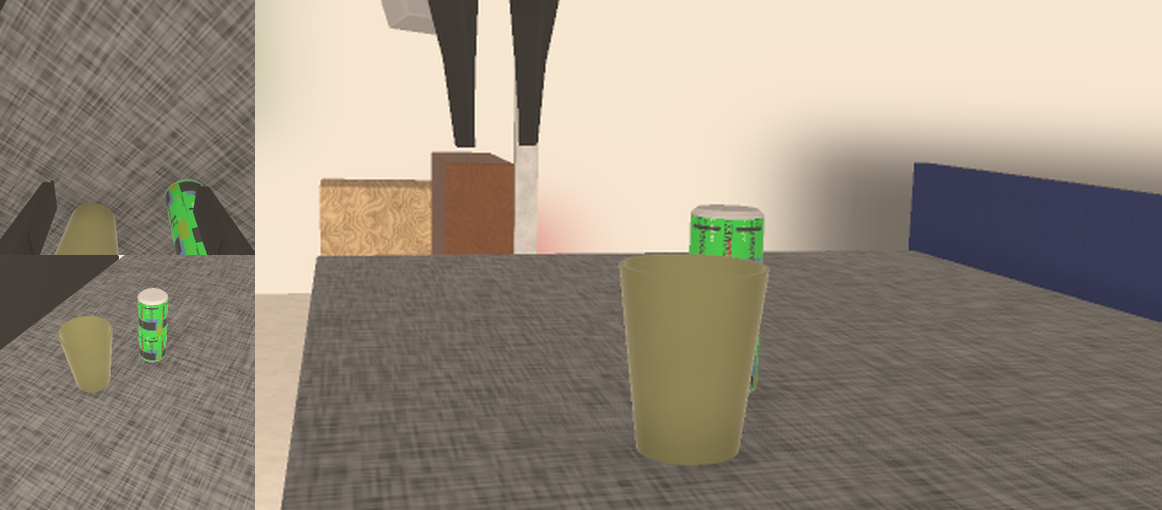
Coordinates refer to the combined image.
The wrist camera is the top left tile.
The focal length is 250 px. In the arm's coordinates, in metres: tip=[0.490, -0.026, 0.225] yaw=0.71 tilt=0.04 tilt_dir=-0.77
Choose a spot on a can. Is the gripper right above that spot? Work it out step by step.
Can: at (184, 218)
Spot straight below the gripper: (125, 83)
Offset right in the picture ≈ 0.063 m
Offset up in the picture ≈ -0.126 m
Picture right, in the arm's axes = (cos(yaw), sin(yaw)) = (cos(0.71), sin(0.71)) = (0.758, 0.652)
Picture up, in the arm's axes = (-sin(yaw), cos(yaw)) = (-0.652, 0.758)
Move = offset right × picture right + offset up × picture up = 0.063 × (0.758, 0.652) + (-0.126) × (-0.652, 0.758) = (0.130, -0.054) m
New position = tip + move = (0.490, -0.026) + (0.130, -0.054) = (0.620, -0.080) m
Distance to move = √(0.130² + (-0.054)²) = 0.141 m
Lined up (within 0.02 m)? 0.141 ≥ 0.02, so no
